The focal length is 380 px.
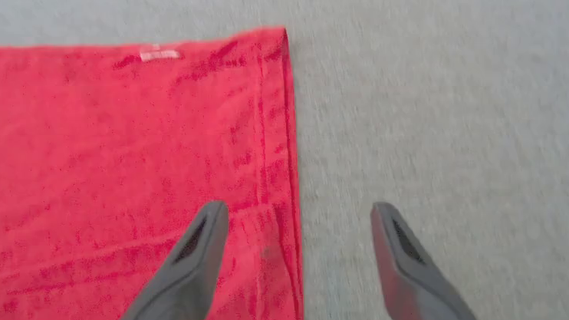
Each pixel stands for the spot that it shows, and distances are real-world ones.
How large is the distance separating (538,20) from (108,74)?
0.30 metres

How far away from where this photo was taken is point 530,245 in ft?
0.58

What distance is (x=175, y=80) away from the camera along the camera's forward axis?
0.771 feet

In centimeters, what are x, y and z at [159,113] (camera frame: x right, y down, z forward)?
(-7.2, -2.7, 22.2)

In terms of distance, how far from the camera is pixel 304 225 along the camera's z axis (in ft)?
0.61

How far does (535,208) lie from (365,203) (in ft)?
0.28

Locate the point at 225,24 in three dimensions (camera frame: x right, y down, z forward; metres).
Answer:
(-0.041, -0.094, 0.265)

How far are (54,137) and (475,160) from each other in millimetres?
234

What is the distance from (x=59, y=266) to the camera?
0.18 m

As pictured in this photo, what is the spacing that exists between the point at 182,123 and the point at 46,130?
0.08 m

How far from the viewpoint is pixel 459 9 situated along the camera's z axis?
26.8 cm

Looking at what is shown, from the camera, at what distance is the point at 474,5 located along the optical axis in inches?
10.64

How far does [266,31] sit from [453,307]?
0.711ft

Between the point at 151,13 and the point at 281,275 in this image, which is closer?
the point at 281,275

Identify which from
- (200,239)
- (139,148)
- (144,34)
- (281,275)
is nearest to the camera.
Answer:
(200,239)

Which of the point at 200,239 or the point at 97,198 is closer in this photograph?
the point at 200,239

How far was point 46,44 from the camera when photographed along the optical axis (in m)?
0.26

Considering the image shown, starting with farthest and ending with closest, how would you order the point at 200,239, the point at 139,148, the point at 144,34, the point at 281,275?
1. the point at 144,34
2. the point at 139,148
3. the point at 281,275
4. the point at 200,239

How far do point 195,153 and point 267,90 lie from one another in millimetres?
58

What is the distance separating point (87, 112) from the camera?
226mm

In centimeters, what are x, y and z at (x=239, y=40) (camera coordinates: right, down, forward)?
(-2.9, -7.8, 24.9)

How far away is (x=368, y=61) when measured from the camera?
0.24m

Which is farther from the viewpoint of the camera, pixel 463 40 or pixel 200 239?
pixel 463 40
